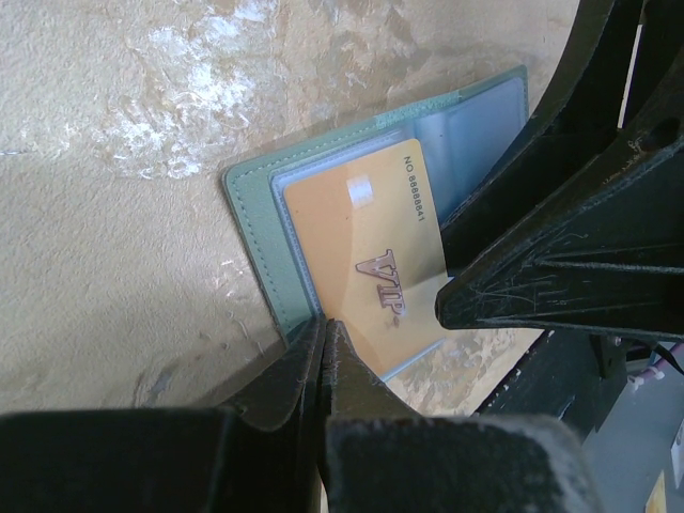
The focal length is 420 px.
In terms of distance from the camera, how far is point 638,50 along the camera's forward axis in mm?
140

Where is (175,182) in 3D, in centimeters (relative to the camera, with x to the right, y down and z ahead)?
(-4.9, -2.2, 11.8)

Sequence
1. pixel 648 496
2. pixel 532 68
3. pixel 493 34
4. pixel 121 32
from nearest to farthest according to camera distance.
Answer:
pixel 121 32, pixel 493 34, pixel 532 68, pixel 648 496

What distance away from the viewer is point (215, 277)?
12.8cm

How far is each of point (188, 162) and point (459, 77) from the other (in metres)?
0.130

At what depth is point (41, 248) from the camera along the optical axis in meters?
0.100

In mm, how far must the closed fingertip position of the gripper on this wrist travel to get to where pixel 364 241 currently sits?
34

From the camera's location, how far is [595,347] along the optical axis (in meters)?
0.307

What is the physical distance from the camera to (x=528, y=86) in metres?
0.217

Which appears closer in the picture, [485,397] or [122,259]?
[122,259]

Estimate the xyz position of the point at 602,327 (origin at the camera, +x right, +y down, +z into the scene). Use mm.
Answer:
(81, 21, 131)

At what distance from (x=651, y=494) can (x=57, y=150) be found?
602 mm

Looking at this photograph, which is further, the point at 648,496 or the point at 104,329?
the point at 648,496

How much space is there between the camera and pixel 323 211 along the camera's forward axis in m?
0.140

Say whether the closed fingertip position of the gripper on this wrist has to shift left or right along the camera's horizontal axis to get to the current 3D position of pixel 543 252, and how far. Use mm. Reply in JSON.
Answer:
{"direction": "right", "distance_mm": 67}

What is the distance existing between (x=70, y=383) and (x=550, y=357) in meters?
0.266

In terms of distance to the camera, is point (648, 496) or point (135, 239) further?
point (648, 496)

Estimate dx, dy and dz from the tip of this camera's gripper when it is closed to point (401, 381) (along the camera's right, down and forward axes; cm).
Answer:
(3.2, 3.0, 4.0)

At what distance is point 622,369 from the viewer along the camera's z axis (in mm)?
349

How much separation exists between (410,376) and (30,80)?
170 millimetres

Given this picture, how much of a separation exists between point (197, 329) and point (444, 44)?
0.154 meters

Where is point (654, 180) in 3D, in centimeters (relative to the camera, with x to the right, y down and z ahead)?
(8.3, -2.2, 11.2)

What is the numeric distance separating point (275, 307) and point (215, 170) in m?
0.048

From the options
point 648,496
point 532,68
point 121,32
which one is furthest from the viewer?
point 648,496

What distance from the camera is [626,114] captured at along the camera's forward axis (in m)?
0.144

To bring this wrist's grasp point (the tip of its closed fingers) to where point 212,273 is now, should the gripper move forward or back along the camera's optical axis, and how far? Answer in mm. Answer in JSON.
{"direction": "back", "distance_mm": 21}

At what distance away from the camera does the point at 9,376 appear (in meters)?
0.099
